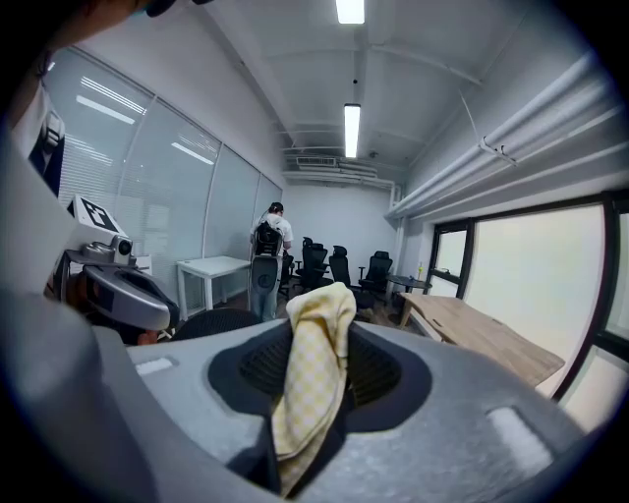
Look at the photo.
the surface at column 287, row 243 distance from the surface at column 225, row 315 (feet): 6
which farther the surface at column 371, row 274 vs the surface at column 245, row 267: surface at column 371, row 274
line length the surface at column 245, row 267 to the surface at column 371, row 274 (feet): 9
closer to camera (the surface at column 263, row 208 vs the surface at column 287, row 243): surface at column 287, row 243
